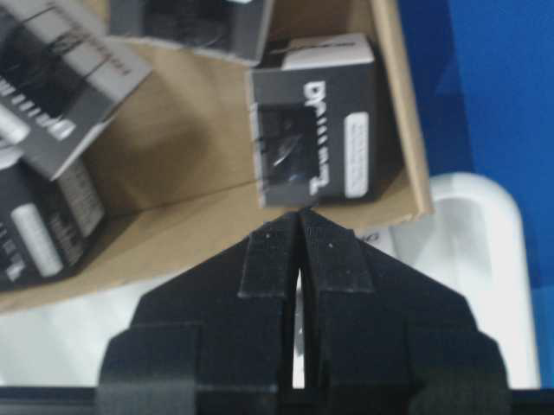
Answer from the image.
Is the carton wall at column 174, row 234 nearer than 20 inches to the camera or not? Yes.
From where this photo was taken, how far away is the point at column 106, row 268? The point at column 106, row 268 sits about 10.3 inches away.
checking depth order, the point at column 147, row 188 or the point at column 331, row 50 nearer the camera? The point at column 331, row 50, it seems.
Tell me how far into the scene the point at column 297, row 22 sits, measured from the camera. Its depth is about 9.8 inches.
What's the camera's distance to the point at column 125, row 304? 12.9 inches.
How far is the point at column 374, row 79 from me, looking through this camera? About 8.3 inches from the camera.
How far into the scene is the point at column 493, row 46, counting from the camera? Around 9.7 inches.
